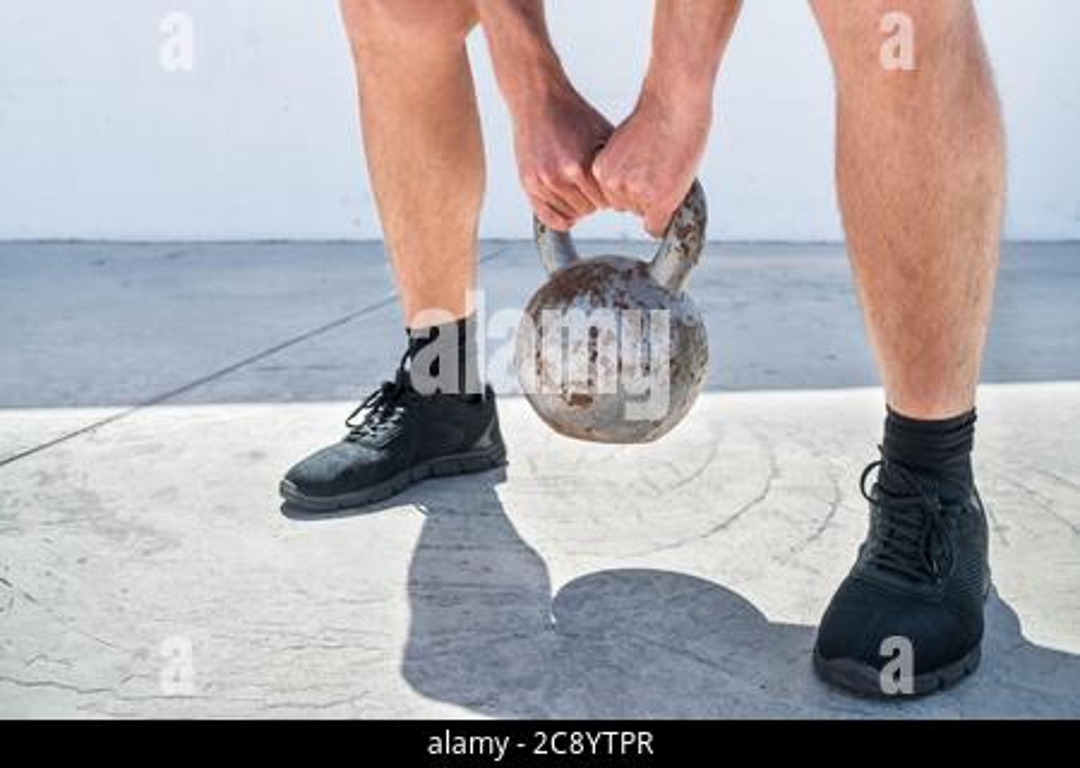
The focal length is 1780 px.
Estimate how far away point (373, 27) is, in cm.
210.9
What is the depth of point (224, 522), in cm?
201.1
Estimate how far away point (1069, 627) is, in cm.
172.0
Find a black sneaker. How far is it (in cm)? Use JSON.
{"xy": [910, 591], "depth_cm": 167.1}
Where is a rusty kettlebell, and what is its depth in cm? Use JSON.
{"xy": [615, 337], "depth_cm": 170.1}
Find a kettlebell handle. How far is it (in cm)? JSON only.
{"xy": [663, 260], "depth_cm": 176.1}
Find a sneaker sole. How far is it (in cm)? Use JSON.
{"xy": [397, 481], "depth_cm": 211.0}
